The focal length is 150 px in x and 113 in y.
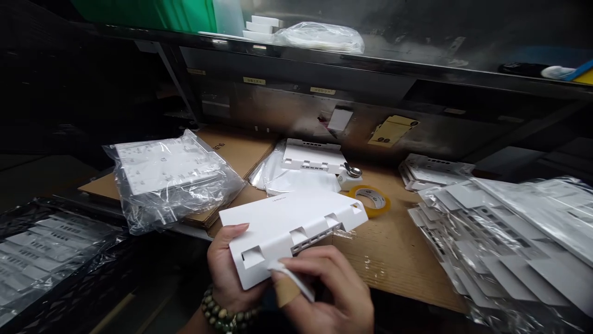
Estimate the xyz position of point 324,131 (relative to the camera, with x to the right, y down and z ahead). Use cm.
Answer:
(11.3, -18.4, 54.8)

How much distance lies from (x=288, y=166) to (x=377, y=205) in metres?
0.32

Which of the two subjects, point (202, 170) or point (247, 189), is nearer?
point (202, 170)

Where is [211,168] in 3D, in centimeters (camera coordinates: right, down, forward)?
(-18.1, 0.0, 31.8)

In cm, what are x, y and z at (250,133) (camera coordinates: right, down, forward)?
(-20.0, -20.8, 65.5)

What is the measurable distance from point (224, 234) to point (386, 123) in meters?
0.58

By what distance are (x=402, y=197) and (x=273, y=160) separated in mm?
474

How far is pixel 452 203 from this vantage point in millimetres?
302

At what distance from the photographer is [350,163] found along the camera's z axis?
657 mm

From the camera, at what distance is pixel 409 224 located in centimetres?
41.0

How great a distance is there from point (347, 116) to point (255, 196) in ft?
1.44

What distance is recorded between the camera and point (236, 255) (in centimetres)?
16.1

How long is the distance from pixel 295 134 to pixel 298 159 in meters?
0.27

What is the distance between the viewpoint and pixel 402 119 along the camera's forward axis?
458 mm

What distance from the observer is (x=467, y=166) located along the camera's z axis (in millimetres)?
533

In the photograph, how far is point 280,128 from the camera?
2.147 ft

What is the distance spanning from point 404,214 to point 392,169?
0.876ft

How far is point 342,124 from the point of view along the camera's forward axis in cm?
49.8

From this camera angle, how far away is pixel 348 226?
0.789ft
